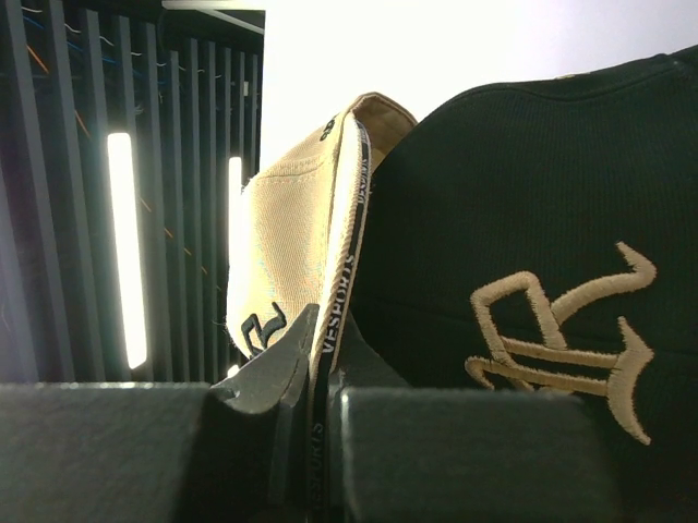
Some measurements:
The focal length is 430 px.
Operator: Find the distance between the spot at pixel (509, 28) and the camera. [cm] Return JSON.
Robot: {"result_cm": 68.0}
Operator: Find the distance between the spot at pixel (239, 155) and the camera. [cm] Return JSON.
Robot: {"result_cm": 281.0}
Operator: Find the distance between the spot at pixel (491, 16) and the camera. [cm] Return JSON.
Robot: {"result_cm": 68.4}
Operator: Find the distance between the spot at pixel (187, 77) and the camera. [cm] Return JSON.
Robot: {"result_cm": 226.5}
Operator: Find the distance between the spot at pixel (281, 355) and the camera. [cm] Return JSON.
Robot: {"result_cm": 9.7}
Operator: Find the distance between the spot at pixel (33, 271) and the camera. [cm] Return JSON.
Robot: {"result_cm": 169.9}
